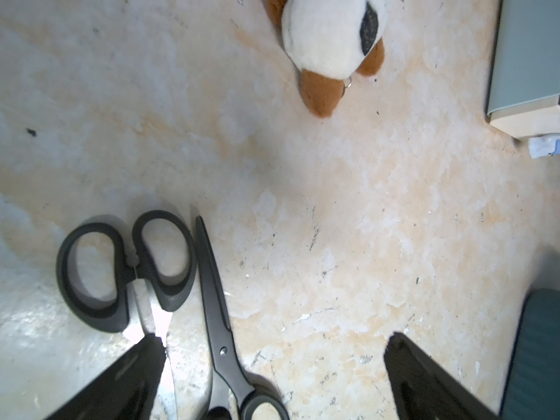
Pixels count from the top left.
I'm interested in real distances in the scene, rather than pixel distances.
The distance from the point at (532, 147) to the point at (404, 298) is twenty-three centimetres.
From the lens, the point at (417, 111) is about twenty-one centimetres away.
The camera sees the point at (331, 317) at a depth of eighteen centimetres.
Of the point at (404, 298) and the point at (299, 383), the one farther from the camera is the point at (404, 298).
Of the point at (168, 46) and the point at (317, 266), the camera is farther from the point at (317, 266).
